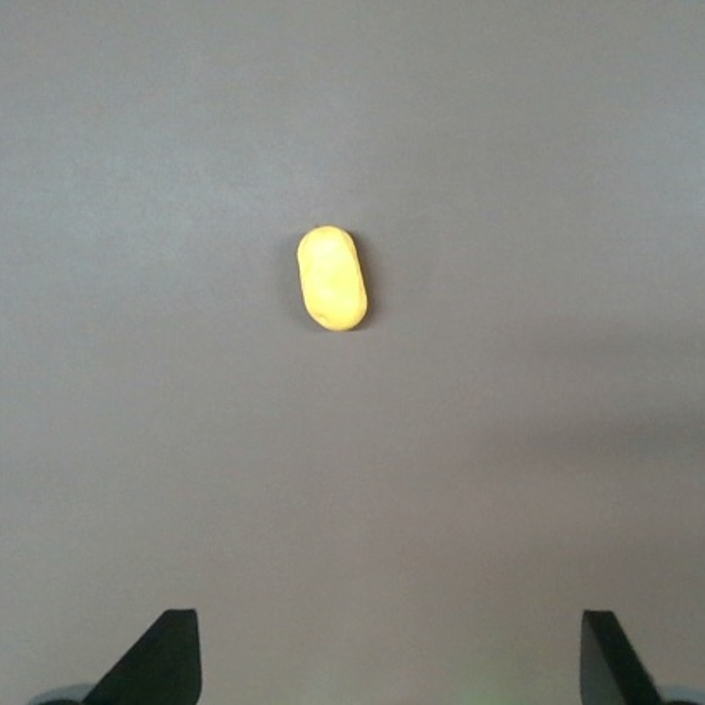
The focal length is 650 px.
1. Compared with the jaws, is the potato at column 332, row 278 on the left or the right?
left
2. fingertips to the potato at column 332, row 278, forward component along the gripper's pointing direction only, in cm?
about 38.3 centimetres
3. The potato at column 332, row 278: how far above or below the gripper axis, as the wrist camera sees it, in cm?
up: 13.6 centimetres
